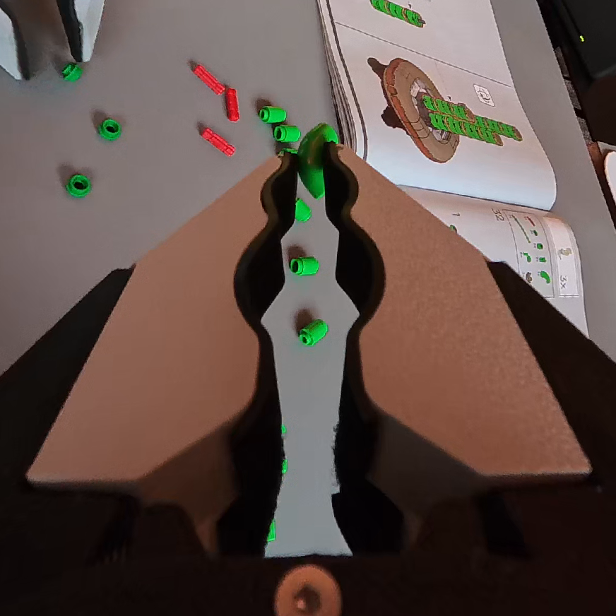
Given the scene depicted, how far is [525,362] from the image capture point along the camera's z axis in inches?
3.15

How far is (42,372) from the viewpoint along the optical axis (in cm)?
8.1

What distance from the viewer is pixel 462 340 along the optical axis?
0.273 ft

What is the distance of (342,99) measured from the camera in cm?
28.1

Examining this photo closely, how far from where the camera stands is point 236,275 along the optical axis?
0.094m

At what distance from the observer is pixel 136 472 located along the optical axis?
70 millimetres

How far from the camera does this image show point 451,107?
1.095 feet

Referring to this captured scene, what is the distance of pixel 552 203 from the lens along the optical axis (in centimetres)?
37.3

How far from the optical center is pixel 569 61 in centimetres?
46.5
